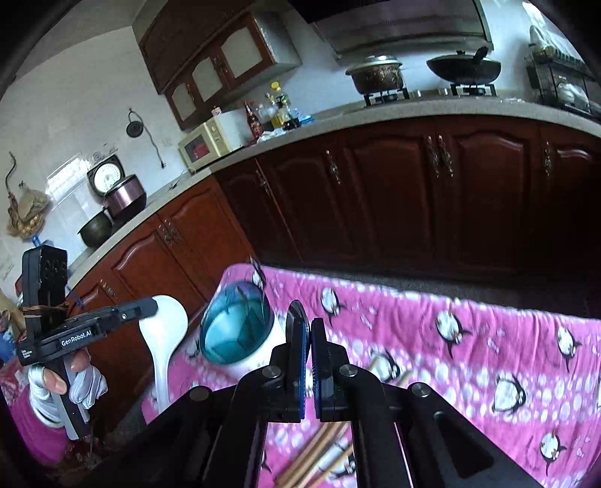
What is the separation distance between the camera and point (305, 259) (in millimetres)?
1369

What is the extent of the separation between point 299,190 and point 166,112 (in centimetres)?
144.8

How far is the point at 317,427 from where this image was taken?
0.841 ft

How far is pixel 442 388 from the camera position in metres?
0.23

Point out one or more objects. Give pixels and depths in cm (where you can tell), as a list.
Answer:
- pink penguin towel (470, 360): 22.4 cm
- white ladle-shaped spoon (165, 334): 20.2 cm
- white flowered cup (237, 334): 34.2 cm
- wok (464, 70)
- pot (376, 75): 64.0 cm
- microwave (205, 145): 133.9 cm

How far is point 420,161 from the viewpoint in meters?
0.67

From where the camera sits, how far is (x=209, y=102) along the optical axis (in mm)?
1189

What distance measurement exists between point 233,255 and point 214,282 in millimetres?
218

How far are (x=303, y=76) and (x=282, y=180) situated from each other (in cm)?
77.3

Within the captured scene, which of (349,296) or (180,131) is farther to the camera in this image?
(180,131)

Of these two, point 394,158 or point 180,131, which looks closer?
point 394,158

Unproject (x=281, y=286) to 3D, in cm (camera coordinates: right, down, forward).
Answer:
(-4.3, 3.8, 45.3)

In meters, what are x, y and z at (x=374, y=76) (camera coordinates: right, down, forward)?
(0.280, -0.748, 0.644)

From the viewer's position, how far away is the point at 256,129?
3.934ft

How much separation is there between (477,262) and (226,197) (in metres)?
1.40

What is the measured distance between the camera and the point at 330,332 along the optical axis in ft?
1.19

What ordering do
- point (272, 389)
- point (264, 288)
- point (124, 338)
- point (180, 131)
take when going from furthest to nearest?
point (180, 131) → point (124, 338) → point (264, 288) → point (272, 389)

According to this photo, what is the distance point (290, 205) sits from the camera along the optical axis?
113.7 centimetres
